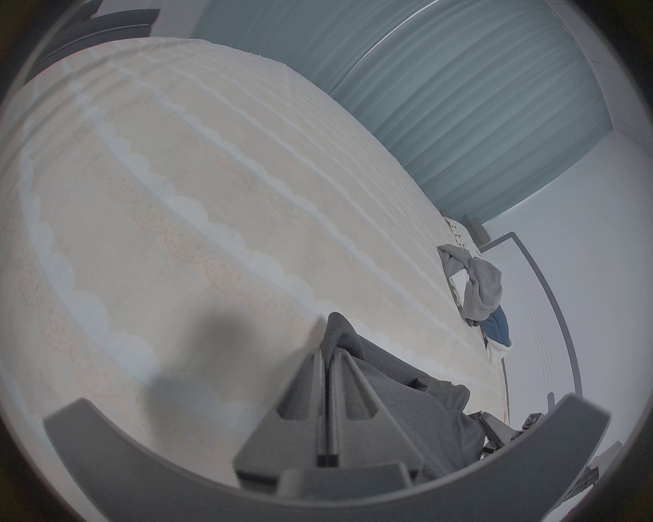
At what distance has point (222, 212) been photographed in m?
0.10

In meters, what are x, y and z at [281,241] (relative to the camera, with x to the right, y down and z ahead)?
(-0.031, -0.014, 0.120)

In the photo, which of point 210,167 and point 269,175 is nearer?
point 210,167

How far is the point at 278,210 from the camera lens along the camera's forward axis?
132 mm

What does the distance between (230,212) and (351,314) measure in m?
0.11

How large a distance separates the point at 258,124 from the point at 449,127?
1429 mm

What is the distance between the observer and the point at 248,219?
0.11m

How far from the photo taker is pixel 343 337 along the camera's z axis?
99mm

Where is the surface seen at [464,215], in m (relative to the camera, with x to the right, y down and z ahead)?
(1.295, -0.422, 1.364)

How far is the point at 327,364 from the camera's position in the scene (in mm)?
77

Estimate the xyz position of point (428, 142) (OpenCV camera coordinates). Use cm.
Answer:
(75.1, -86.1, 102.4)

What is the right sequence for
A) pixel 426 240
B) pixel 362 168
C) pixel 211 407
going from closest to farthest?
pixel 211 407, pixel 362 168, pixel 426 240

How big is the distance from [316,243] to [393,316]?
0.11m

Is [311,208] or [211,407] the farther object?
[311,208]

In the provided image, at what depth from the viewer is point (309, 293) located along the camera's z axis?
4.59 inches

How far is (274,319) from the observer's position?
0.308 feet

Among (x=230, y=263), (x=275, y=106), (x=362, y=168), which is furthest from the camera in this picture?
(x=362, y=168)

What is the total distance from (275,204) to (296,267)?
5.5 centimetres

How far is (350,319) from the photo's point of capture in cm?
12.8

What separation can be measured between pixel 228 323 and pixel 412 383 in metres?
0.17

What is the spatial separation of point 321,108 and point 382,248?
1.657 feet

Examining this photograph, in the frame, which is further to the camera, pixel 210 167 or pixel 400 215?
pixel 400 215

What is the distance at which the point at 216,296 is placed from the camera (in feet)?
0.26
